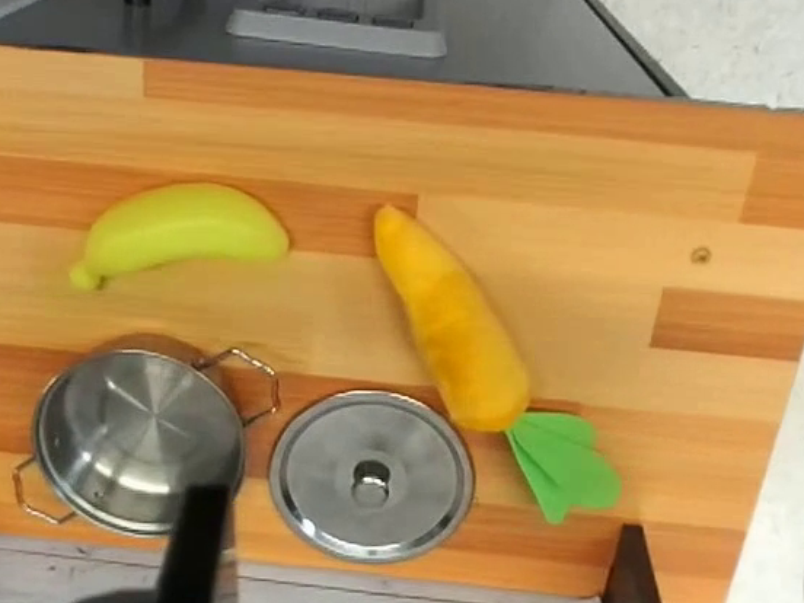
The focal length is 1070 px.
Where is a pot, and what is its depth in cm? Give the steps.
Position in the image: (137, 423)
Edge pixels: (33, 419), (243, 451)
Span in pixels = √((243 - 33)² + (451 - 419)²) = 212 px
True span ≈ 10.0 cm
Distance = focal length · true span / span in pixels = 1070 · 10.0 / 212 = 50.5 cm
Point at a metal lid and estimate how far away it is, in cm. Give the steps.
Position in the image: (370, 462)
Edge pixels: (270, 476), (472, 476)
Span in pixels = 472 - 270 = 202 px
True span ≈ 9.7 cm
Distance = focal length · true span / span in pixels = 1070 · 9.7 / 202 = 51.4 cm
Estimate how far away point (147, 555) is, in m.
0.54
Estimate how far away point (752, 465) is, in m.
0.50
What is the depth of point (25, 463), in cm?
51.1
